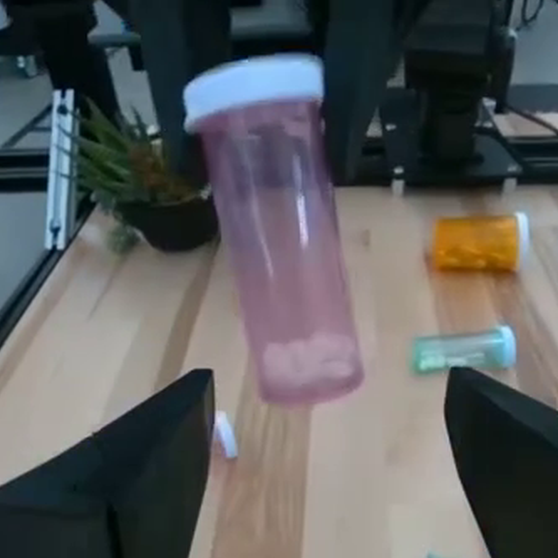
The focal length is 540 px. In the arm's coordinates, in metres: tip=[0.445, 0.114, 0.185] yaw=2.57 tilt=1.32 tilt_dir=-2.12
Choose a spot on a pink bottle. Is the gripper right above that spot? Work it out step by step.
Pink bottle: at (253, 98)
Spot straight below the gripper: (334, 394)
Error right in the image ≈ -0.011 m
Error up in the image ≈ 0.023 m
Image right, in the arm's axes = (cos(yaw), sin(yaw)) = (cos(2.57), sin(2.57)) = (-0.841, 0.541)
Image up, in the arm's axes = (-sin(yaw), cos(yaw)) = (-0.541, -0.841)
Move = error right * image right + error up * image up = -0.011 * (-0.841, 0.541) + 0.023 * (-0.541, -0.841) = (-0.003, -0.025) m
Goal = tip + move = (0.445, 0.114) + (-0.003, -0.025) = (0.442, 0.089) m
Length of the move = sqrt((-0.003)^2 + (-0.025)^2) = 0.025 m
Lined up (within 0.02 m)? 0.025 >= 0.02, so no
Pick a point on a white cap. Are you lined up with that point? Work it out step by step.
White cap: at (280, 77)
Spot straight below the gripper: (334, 394)
Error right in the image ≈ -0.005 m
Error up in the image ≈ 0.025 m
Image right, in the arm's axes = (cos(yaw), sin(yaw)) = (cos(2.57), sin(2.57)) = (-0.841, 0.541)
Image up, in the arm's axes = (-sin(yaw), cos(yaw)) = (-0.541, -0.841)
Move = error right * image right + error up * image up = -0.005 * (-0.841, 0.541) + 0.025 * (-0.541, -0.841) = (-0.009, -0.024) m
Goal = tip + move = (0.445, 0.114) + (-0.009, -0.024) = (0.436, 0.090) m
Length of the move = sqrt((-0.009)^2 + (-0.024)^2) = 0.026 m
Lined up (within 0.02 m)? 0.026 >= 0.02, so no
